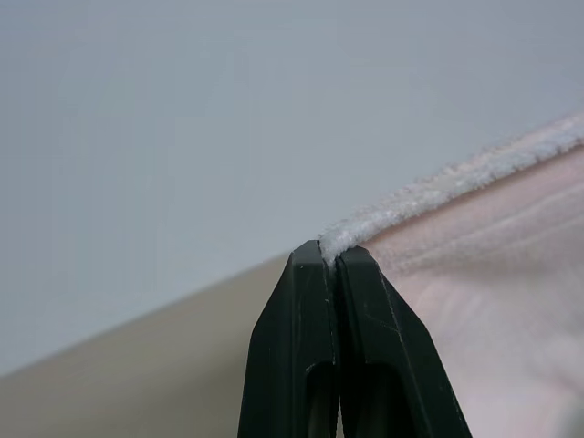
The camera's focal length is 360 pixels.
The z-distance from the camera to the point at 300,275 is 7 centimetres.
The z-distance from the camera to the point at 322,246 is 9 centimetres.
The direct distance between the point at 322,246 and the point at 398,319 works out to 3 centimetres.
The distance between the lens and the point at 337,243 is 9 centimetres.
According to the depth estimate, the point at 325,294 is 7 centimetres from the camera.
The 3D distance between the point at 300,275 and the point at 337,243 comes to 2 centimetres.
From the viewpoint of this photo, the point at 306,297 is 7 centimetres away.
